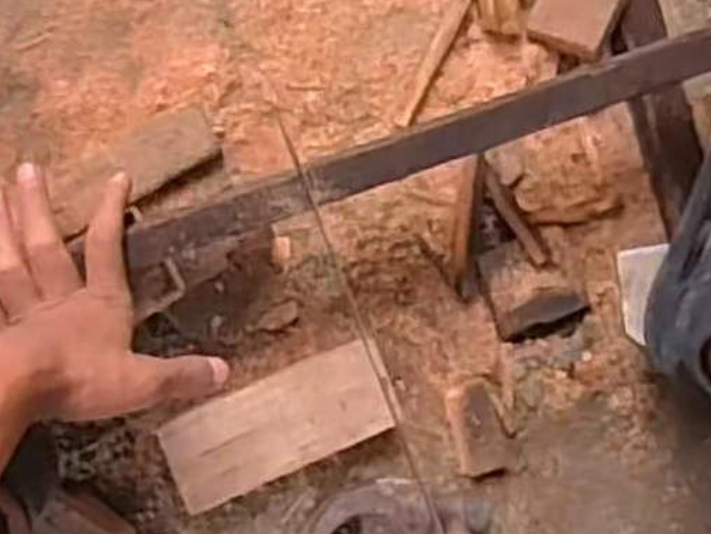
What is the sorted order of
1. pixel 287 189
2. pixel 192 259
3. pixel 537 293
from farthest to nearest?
pixel 537 293
pixel 192 259
pixel 287 189

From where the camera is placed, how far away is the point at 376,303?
708 millimetres

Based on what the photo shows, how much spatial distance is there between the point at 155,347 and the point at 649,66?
347mm

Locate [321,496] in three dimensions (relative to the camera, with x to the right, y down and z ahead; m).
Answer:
(-0.023, 0.151, 0.704)

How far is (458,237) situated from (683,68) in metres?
0.180

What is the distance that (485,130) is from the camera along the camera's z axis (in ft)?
1.979

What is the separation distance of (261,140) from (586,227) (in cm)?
22.5

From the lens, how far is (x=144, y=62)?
2.236ft

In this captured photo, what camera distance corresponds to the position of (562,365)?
73.6 cm

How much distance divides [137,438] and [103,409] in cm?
18.6

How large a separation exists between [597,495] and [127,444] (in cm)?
32.0

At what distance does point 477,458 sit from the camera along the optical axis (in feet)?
2.338

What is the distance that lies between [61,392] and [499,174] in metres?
0.346

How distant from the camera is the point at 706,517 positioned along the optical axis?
0.746 meters

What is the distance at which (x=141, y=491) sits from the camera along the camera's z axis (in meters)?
0.689

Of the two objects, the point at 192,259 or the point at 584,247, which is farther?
the point at 584,247

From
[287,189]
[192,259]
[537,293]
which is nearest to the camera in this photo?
[287,189]

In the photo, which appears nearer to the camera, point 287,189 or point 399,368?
point 287,189

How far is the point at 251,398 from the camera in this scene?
662mm

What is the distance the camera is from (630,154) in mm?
727

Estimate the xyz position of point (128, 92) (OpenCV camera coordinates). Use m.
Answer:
(-0.148, -0.114, 0.680)

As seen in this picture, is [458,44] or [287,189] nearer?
[287,189]

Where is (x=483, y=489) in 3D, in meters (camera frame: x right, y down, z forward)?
(0.085, 0.149, 0.723)
